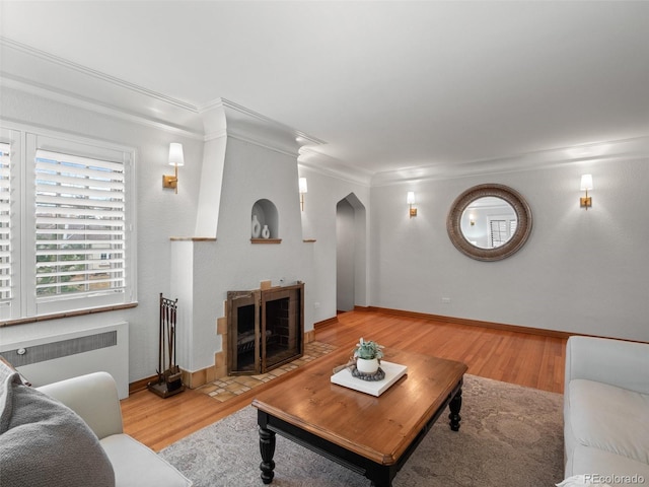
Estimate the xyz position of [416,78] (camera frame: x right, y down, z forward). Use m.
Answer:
(0.70, -1.26, 2.61)

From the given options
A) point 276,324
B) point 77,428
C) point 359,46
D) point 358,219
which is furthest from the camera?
point 358,219

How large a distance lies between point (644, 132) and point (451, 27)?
349 centimetres

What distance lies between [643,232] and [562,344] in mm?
1671

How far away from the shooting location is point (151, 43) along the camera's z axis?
6.98 feet

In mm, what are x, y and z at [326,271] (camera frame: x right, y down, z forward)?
(23, 431, 5281)

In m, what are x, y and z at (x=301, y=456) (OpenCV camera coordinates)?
(-0.14, 1.30, 2.09)

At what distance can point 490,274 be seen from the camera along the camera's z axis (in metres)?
5.21

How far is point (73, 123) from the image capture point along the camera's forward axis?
263 centimetres

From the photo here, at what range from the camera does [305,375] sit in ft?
7.18

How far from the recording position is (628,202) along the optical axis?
427cm

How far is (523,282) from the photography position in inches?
194

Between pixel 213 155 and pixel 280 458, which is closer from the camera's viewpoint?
pixel 280 458

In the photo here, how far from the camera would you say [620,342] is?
2.11 m

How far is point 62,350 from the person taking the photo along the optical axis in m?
2.51

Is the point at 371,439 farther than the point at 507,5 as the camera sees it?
No

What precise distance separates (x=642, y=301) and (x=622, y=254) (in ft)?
2.00

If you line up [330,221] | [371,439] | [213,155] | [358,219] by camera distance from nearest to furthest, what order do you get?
[371,439] → [213,155] → [330,221] → [358,219]

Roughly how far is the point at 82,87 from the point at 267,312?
2675 millimetres

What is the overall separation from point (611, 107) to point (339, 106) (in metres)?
2.52

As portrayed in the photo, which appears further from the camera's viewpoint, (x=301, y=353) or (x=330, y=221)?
(x=330, y=221)

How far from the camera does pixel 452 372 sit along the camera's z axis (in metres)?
2.24

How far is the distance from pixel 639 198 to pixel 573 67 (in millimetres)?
2847
